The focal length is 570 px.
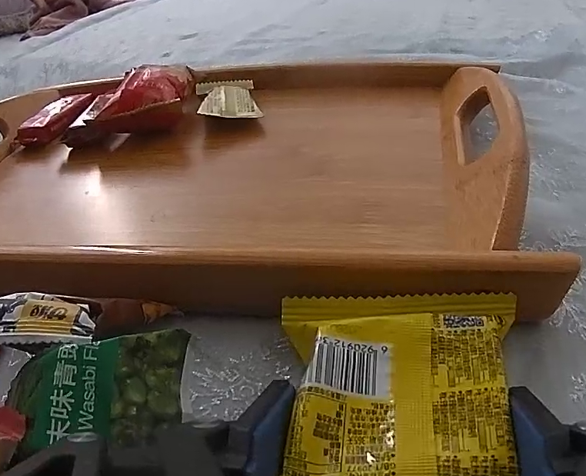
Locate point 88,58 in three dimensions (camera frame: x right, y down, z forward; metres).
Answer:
(-0.271, -0.229, 0.686)

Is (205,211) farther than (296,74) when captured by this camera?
No

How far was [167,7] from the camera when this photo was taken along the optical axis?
1021mm

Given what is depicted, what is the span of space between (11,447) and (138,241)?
12.8cm

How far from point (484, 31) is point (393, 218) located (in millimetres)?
475

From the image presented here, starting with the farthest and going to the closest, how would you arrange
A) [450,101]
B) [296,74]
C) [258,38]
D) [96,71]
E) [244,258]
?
[258,38] → [96,71] → [296,74] → [450,101] → [244,258]

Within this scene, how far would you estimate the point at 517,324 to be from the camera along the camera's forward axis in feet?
0.60

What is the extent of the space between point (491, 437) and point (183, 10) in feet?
3.17

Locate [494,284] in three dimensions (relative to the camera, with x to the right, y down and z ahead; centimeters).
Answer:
(6.4, 1.5, 17.5)

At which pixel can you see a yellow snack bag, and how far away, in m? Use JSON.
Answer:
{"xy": [401, 425], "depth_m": 0.122}

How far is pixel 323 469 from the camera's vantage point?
11.6 centimetres

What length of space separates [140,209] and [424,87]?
0.22 meters

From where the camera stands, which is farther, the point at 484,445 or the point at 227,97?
the point at 227,97

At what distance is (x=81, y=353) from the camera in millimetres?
149

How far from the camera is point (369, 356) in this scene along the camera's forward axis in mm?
142

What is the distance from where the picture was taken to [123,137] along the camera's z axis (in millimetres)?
369

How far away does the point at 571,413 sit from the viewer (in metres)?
0.14

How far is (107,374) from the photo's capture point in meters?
0.15
